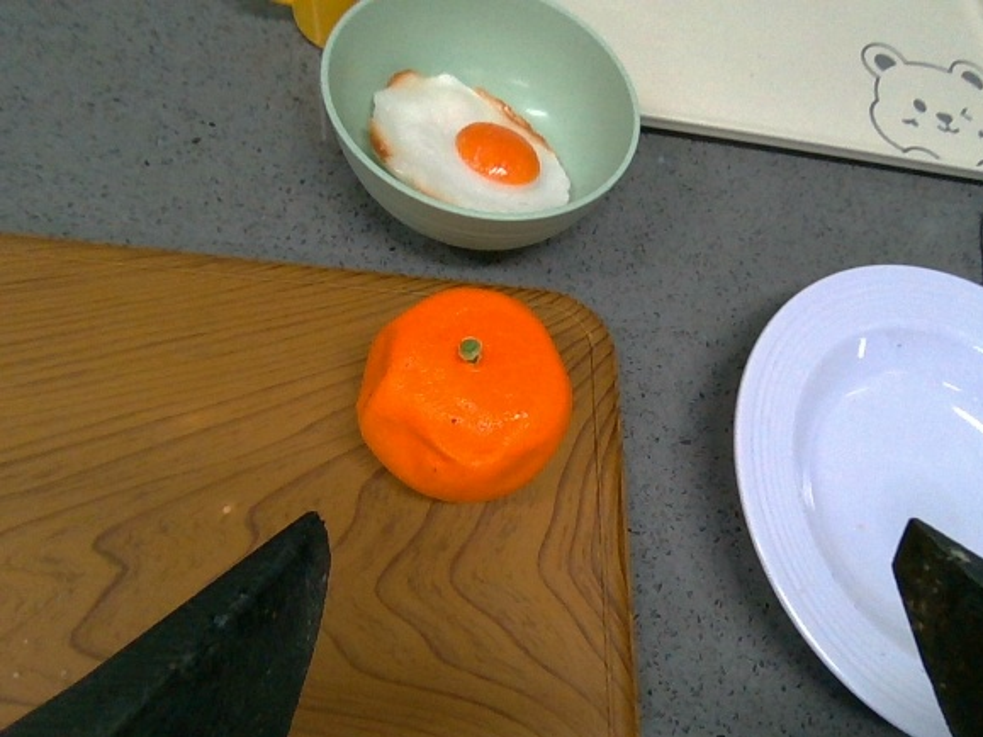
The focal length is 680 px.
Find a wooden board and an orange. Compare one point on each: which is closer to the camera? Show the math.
Wooden board: pixel (179, 389), depth ≈ 24.7 cm
Orange: pixel (466, 398), depth ≈ 21.2 cm
Comparison: 21.2 < 24.7
Answer: orange
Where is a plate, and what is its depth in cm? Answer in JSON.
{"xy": [907, 394], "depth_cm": 32.2}
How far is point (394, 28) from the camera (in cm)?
29.9
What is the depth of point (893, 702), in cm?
24.1
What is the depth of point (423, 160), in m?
0.29
